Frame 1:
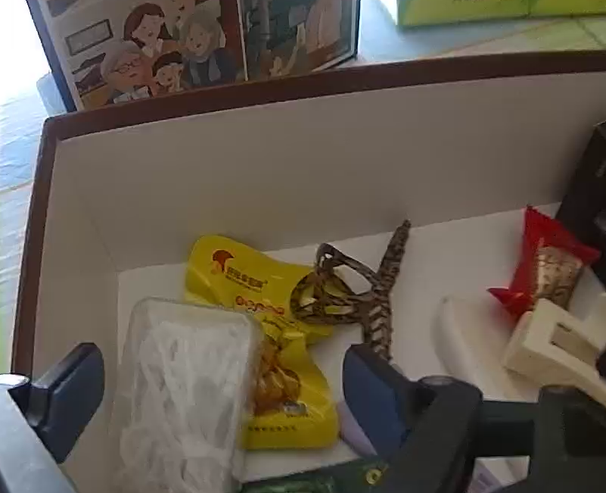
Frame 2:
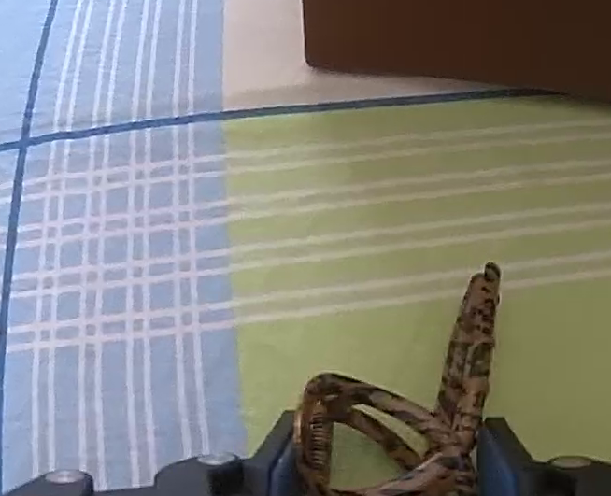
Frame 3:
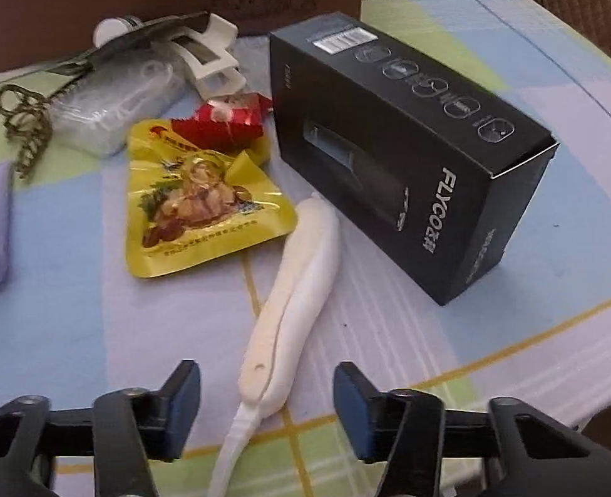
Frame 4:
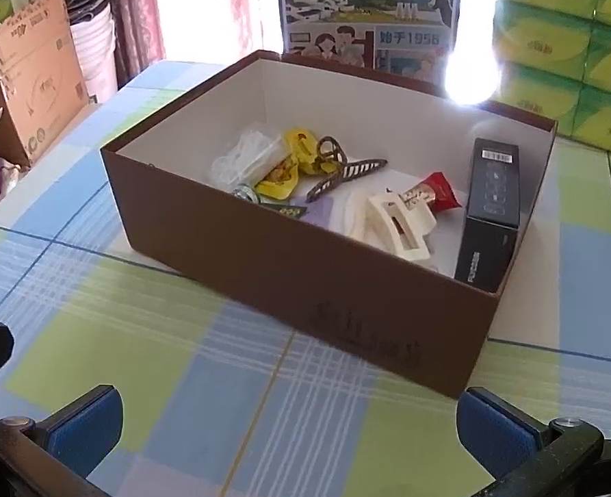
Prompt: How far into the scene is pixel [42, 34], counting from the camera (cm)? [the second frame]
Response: I'd estimate 25.3 cm.

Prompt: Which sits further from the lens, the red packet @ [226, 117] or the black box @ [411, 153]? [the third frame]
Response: The red packet lies farther out.

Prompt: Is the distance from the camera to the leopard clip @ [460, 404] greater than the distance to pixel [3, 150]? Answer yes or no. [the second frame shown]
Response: No

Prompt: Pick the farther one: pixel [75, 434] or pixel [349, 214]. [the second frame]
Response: Pixel [349, 214] is further.

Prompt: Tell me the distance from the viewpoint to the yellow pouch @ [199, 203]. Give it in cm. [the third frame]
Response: I'd say 21.7 cm.

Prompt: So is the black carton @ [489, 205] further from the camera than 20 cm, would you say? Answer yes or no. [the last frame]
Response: Yes

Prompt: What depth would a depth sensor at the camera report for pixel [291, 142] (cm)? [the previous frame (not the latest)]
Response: 24.0 cm or so.

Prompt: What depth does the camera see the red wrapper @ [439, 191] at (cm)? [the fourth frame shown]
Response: I'd estimate 49.3 cm.

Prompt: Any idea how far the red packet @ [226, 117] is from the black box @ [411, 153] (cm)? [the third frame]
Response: It's about 11.4 cm.

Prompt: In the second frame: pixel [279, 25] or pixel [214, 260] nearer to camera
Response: Pixel [214, 260], I think.

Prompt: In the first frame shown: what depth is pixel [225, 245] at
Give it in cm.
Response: Maybe 29.1 cm.

